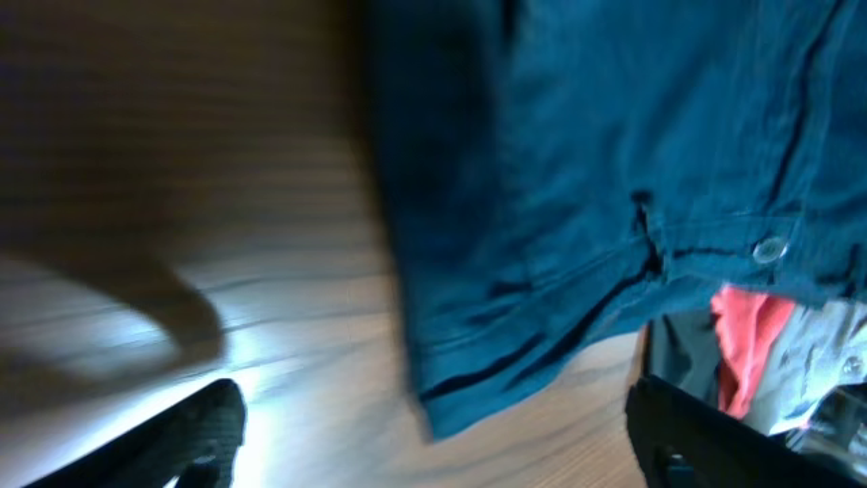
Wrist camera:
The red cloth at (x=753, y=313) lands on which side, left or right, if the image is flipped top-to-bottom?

Right

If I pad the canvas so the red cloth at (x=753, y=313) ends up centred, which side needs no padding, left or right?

Left

